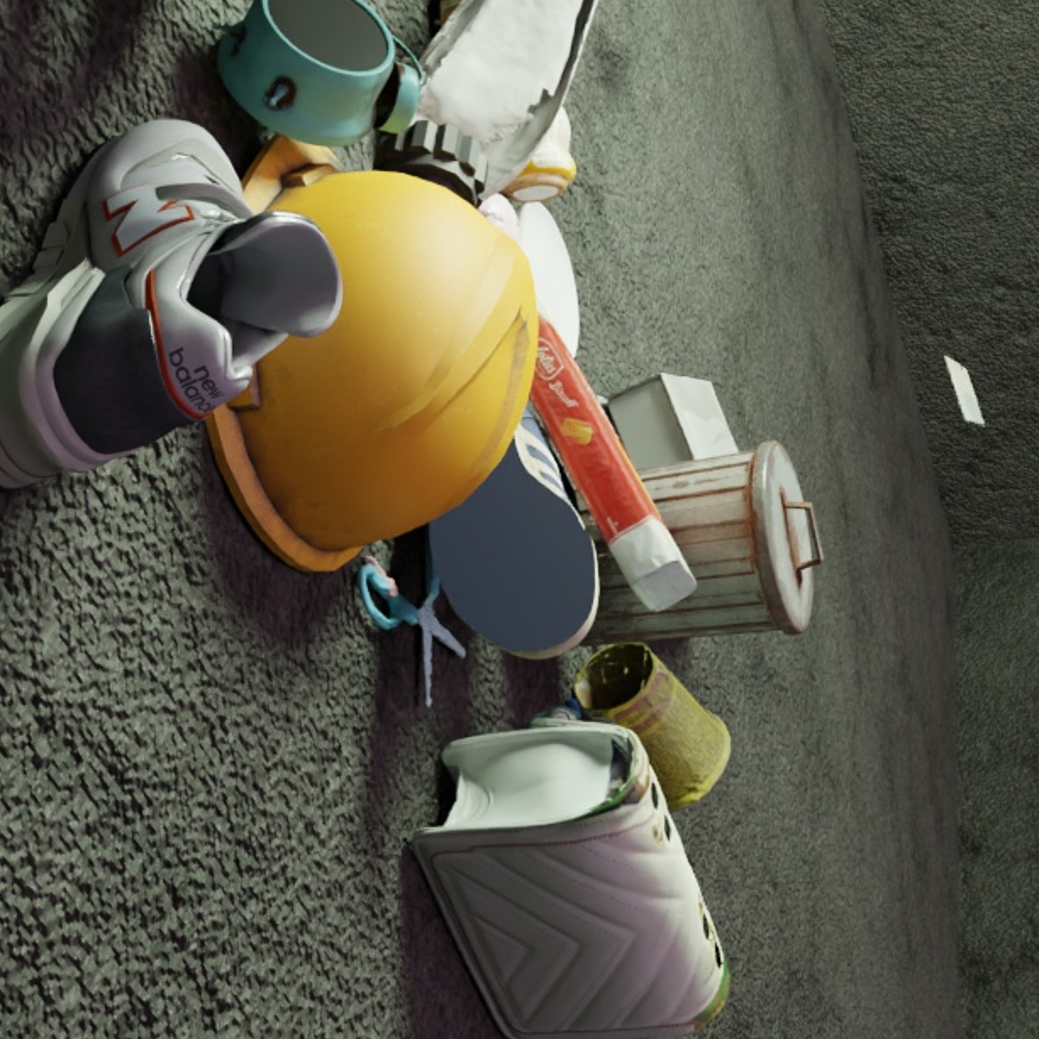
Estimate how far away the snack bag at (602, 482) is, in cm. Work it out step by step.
Edges: (538, 317), (689, 595)
Real span: about 20.1 cm
Span in pixels = sqrt((689 - 538)^2 + (595 - 317)^2) = 316 px
Focal length: about 1560 px
Depth = focal length * real span / span in pixels = 1560 * 20.1 / 316 = 99.2 cm
